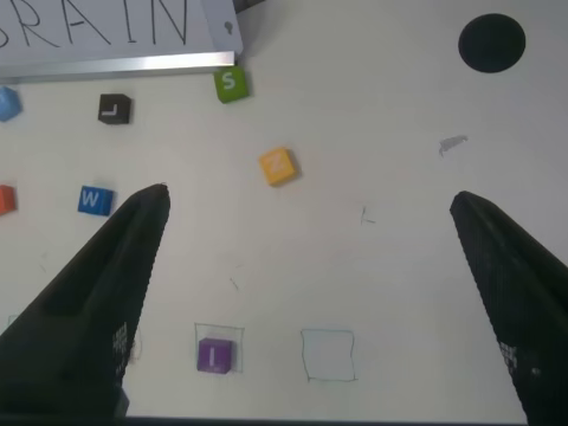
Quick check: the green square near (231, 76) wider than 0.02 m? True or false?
true
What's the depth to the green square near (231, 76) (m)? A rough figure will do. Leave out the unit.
0.39
